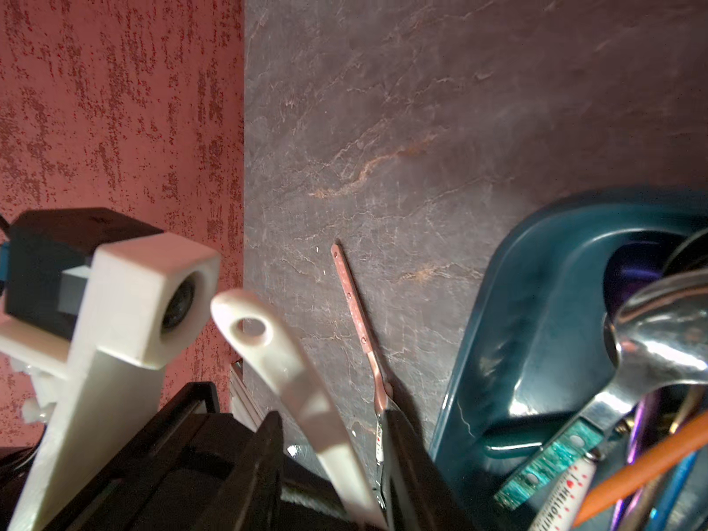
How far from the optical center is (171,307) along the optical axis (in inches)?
3.18

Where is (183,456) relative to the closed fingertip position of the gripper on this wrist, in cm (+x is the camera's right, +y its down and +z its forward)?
(-5.5, 1.6, 0.9)

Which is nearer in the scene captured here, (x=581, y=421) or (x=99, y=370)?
(x=99, y=370)

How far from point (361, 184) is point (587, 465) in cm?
25.2

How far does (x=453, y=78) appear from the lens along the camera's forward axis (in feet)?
0.73

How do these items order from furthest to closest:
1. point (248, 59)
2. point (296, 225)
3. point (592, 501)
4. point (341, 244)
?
point (248, 59) > point (296, 225) > point (341, 244) > point (592, 501)

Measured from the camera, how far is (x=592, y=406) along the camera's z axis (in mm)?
161

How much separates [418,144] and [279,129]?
24.0 centimetres

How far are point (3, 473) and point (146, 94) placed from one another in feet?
1.62

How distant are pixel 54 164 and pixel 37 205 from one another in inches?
2.32

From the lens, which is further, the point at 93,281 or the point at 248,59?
the point at 248,59

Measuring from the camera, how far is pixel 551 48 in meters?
0.18

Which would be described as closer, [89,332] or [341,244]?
[89,332]

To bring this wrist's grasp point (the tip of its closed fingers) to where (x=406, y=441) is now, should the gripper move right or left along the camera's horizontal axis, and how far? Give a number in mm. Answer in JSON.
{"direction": "right", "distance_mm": 20}

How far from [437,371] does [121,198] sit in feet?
1.70

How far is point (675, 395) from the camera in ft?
0.49

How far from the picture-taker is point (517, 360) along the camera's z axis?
0.684 feet

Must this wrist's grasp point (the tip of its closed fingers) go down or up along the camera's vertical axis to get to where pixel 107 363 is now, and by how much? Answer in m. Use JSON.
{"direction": "up", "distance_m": 0.024}

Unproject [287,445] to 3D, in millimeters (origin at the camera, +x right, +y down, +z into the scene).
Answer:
(-109, 272, 482)

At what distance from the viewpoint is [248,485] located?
65 millimetres

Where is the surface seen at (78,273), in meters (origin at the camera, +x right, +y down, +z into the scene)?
(-0.069, 0.002, 0.070)

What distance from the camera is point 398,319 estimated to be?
28.9cm

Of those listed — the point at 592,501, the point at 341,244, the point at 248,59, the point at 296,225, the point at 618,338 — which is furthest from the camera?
the point at 248,59

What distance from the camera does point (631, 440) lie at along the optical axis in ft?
0.55

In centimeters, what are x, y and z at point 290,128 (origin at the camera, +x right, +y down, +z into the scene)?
(-8.6, -17.2, 38.9)

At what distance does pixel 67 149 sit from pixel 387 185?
0.46m

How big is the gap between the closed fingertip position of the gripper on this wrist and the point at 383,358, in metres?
0.22
